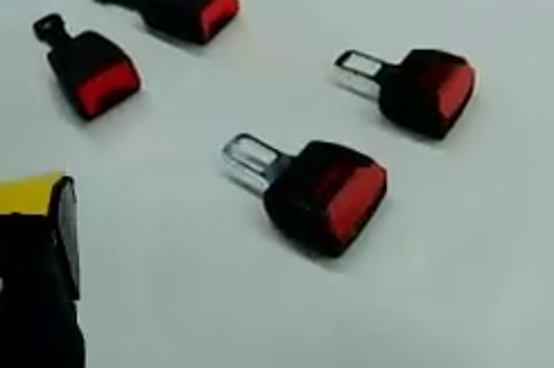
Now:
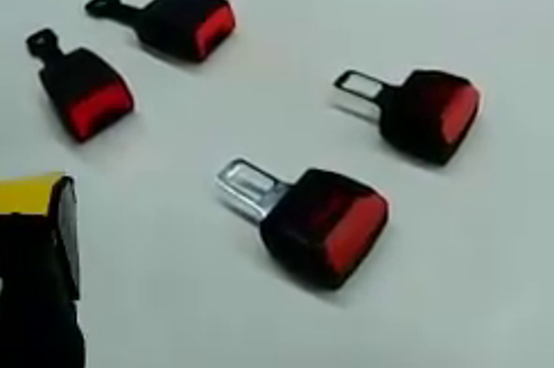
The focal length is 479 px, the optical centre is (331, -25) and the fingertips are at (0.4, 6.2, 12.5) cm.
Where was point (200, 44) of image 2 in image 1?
[204, 26]
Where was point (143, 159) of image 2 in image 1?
[150, 135]
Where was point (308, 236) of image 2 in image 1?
[311, 204]
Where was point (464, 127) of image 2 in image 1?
[461, 103]
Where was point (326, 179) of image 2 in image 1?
[327, 150]
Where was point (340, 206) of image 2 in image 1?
[341, 176]
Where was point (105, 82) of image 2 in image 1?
[112, 62]
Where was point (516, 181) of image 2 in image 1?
[512, 157]
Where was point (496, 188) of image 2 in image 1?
[494, 164]
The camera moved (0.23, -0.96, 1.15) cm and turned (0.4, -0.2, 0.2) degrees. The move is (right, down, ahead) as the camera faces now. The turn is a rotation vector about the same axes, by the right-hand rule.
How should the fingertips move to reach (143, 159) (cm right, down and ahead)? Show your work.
In image 1: (150, 135)
Lens distortion: too large to triangulate
Depth by eye ~ 27.0 cm
Right of the camera ~ -11.8 cm
Down from the camera ~ 11.6 cm
Offset = (right, down, depth) - fingertips = (-11.8, 11.6, 27.0) - (0.4, 6.2, 12.5) = (-12.2, 5.4, 14.5) cm
Would closing now pinch that exact spot? no
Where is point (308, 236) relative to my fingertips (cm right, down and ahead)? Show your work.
In image 1: (311, 204)
Lens distortion: too large to triangulate
Depth by eye ~ 19.6 cm
Right of the camera ~ -1.0 cm
Down from the camera ~ 12.0 cm
Offset = (right, down, depth) - fingertips = (-1.0, 12.0, 19.6) - (0.4, 6.2, 12.5) = (-1.4, 5.8, 7.1) cm
Would closing now pinch that exact spot? no
